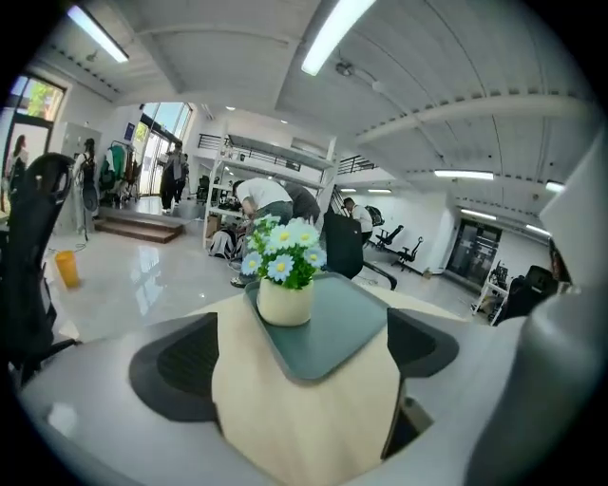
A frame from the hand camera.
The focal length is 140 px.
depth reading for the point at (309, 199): 2.00 meters
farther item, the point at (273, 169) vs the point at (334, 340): the point at (273, 169)
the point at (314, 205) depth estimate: 2.05 meters
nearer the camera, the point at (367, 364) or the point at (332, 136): the point at (367, 364)
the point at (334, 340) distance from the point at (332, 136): 3.42 meters
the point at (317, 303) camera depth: 0.33 meters
